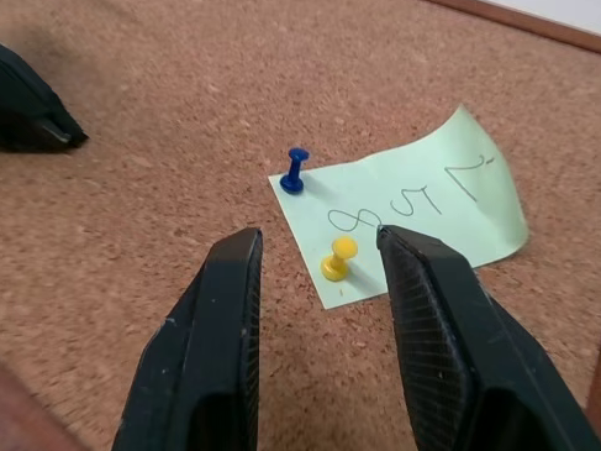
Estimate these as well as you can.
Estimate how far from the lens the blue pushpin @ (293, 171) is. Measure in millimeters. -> The camera is 149 millimeters from the blue pushpin @ (293, 171).
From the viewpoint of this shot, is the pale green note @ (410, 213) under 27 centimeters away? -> yes
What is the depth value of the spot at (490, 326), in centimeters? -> Depth: 6.9 centimeters.
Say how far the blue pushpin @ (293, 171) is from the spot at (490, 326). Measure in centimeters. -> Straight line: 9.0 centimeters.
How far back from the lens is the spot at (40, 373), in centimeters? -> Roughly 10.9 centimeters.
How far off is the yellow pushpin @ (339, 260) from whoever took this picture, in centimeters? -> Its depth is about 13.1 centimeters.
